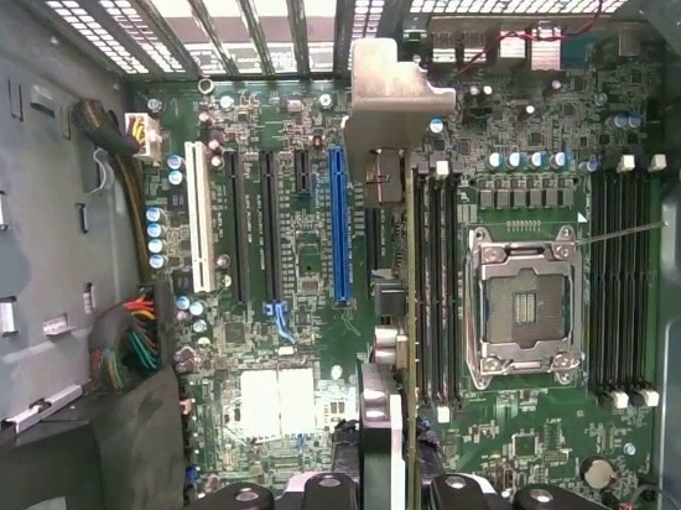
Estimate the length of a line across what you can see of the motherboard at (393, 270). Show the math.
True size ~ 31.4 cm
Edge pixels: (156, 270), (656, 270)
Size in pixels = 656 - 156 = 500 px
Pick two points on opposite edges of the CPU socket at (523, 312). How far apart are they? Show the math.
True size ~ 8.3 cm
Edge pixels: (521, 241), (525, 373)
Size in pixels = sqrt((525 - 521)**2 + (373 - 241)**2) = 132 px
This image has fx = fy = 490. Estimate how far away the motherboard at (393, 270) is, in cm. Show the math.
Distance = focal length * true size / size in pixels = 490 * 31.4 / 500 = 30.8 cm
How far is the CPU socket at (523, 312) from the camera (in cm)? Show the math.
Distance = focal length * true size / size in pixels = 490 * 8.3 / 132 = 30.8 cm
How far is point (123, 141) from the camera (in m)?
0.234
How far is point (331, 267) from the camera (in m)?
0.300
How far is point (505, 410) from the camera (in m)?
0.317
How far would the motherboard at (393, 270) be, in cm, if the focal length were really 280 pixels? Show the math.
Distance = focal length * true size / size in pixels = 280 * 31.4 / 500 = 17.6 cm
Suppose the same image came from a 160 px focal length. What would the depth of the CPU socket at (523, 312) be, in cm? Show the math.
Distance = focal length * true size / size in pixels = 160 * 8.3 / 132 = 10.1 cm
